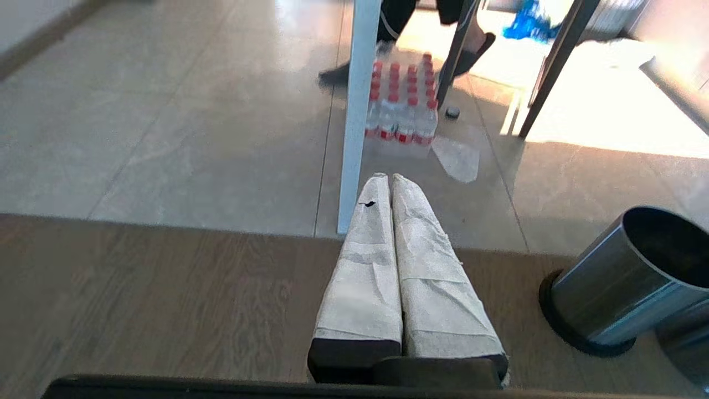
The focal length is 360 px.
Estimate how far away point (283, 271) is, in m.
0.907
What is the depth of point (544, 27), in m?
2.005
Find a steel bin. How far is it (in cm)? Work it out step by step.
Pixel: (626, 276)
Edge pixels: (607, 229), (657, 325)
Apparent span = √((657 - 607)² + (325 - 229)²) = 108 px
Real span ≈ 21.5 cm
Depth = focal length × real span / apparent span = 360 × 21.5 / 108 = 71.7 cm
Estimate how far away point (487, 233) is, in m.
1.049
